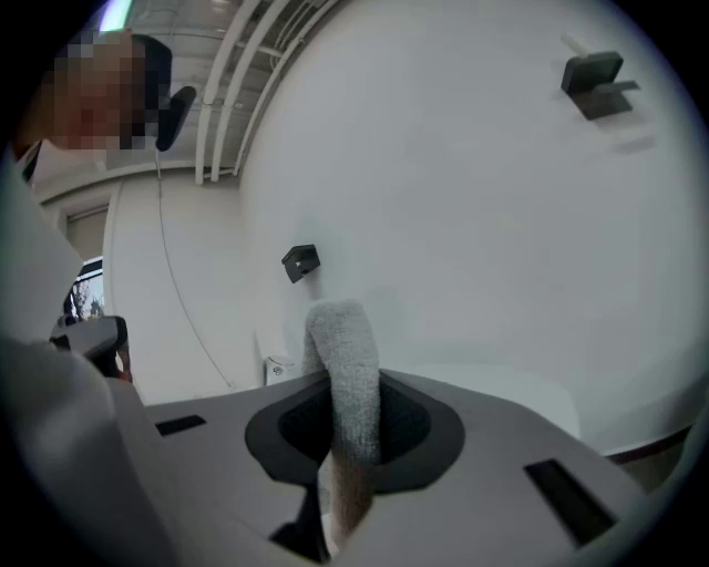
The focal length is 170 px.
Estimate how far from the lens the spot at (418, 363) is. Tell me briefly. Around 56.2 cm.
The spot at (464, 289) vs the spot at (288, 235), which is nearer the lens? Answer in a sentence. I'd say the spot at (464, 289).
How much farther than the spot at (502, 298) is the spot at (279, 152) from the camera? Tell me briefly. Around 61.4 cm, I think.
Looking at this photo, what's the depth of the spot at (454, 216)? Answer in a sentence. I'd estimate 38.7 cm.
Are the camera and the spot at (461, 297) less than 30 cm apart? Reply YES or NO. NO.
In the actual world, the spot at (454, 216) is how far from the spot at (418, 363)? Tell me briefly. Around 50.5 cm.
